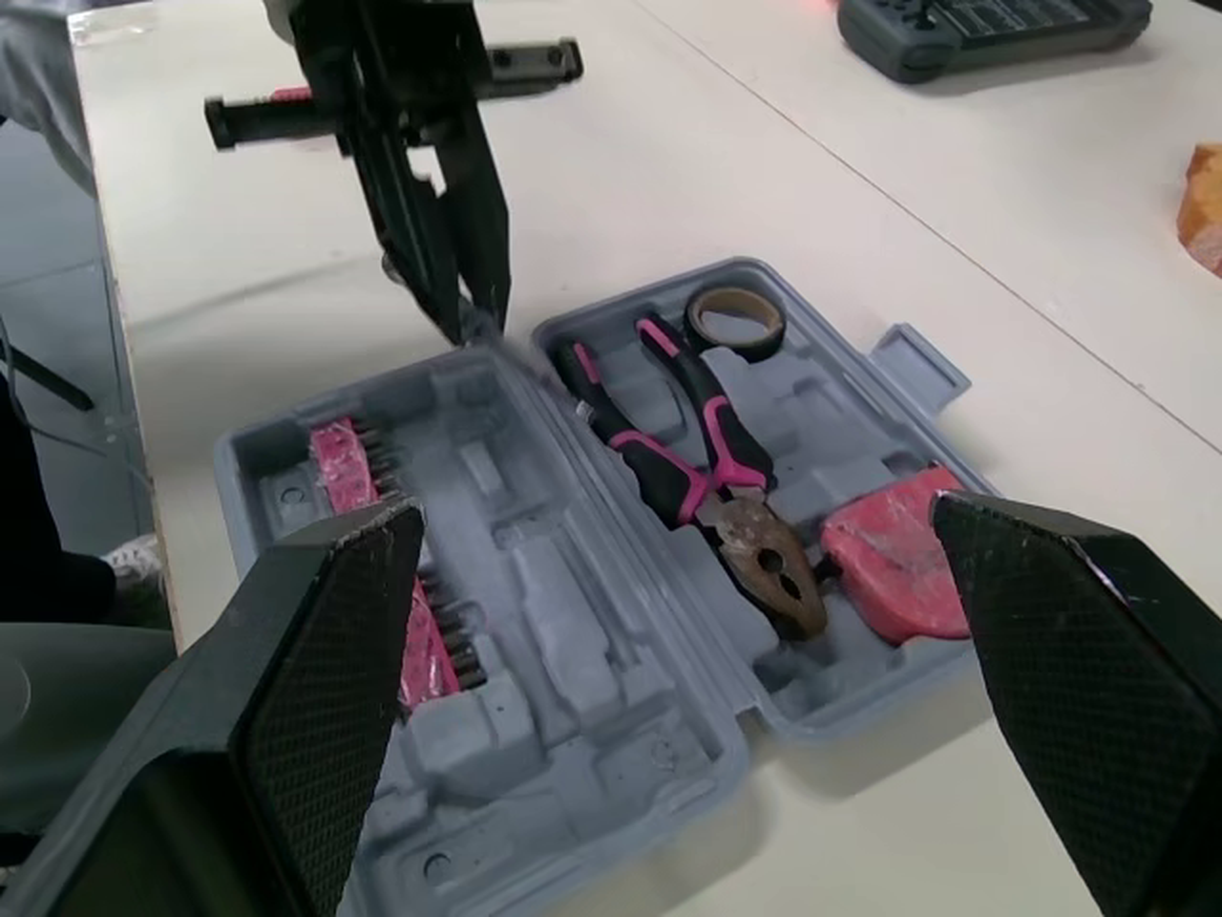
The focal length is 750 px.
The pliers at <757, 545> sits 25.8cm from the camera.
The width of the tape roll at <728, 300> is 4.4cm.
As the crow flies, the pliers at <757, 545> to the tape roll at <728, 300> is 13.4cm.
The distance from the camera to the tape roll at <728, 300> is 34.4cm.
